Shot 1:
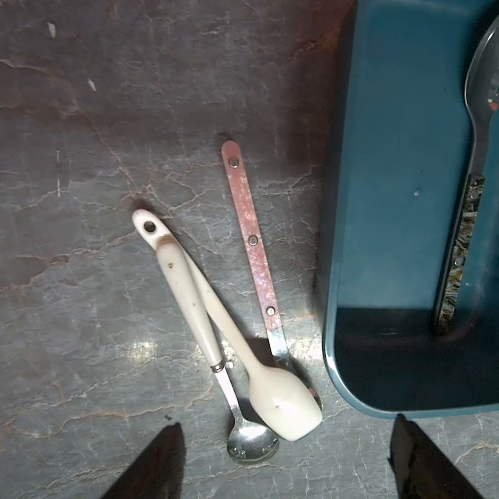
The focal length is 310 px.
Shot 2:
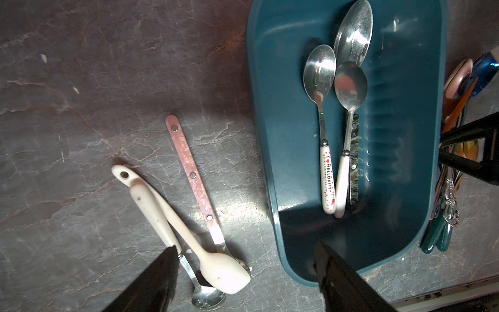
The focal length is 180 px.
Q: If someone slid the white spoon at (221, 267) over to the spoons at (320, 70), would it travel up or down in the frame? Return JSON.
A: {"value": "up"}
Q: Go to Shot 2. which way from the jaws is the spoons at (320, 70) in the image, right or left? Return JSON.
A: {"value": "right"}
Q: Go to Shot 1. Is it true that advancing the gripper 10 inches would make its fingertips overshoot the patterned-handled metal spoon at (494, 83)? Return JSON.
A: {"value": true}
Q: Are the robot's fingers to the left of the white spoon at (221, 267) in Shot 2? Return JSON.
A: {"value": false}
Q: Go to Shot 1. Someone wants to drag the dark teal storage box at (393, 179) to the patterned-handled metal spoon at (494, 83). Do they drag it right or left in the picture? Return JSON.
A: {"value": "right"}
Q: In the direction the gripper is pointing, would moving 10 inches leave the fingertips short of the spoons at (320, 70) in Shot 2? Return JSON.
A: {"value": false}
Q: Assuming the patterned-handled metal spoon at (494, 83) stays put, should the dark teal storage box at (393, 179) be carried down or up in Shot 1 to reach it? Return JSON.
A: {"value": "up"}
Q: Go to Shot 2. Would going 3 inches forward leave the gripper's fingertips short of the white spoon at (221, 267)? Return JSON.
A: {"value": false}
